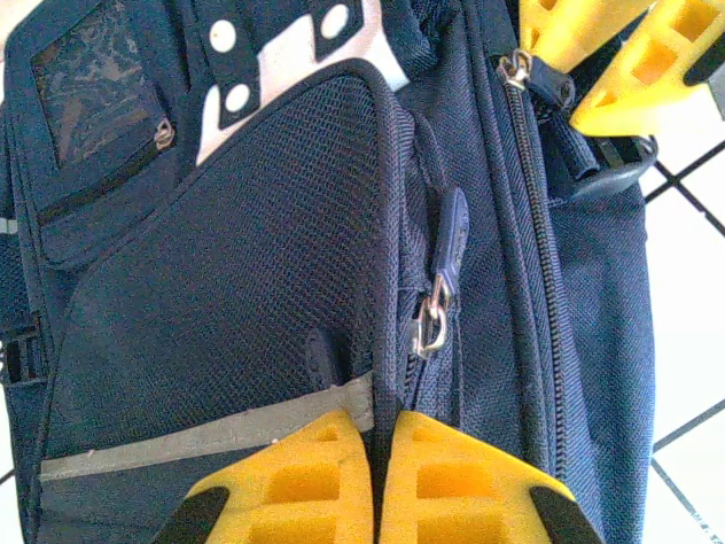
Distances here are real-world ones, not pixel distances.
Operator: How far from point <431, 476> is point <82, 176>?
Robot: 0.275 m.
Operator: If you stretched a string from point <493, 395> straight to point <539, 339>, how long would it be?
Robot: 0.019 m.
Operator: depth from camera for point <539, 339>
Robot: 0.119 m.
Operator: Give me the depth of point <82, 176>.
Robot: 0.264 m.
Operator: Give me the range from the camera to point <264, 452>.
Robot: 0.073 m.
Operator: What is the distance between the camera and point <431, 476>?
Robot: 0.071 m.
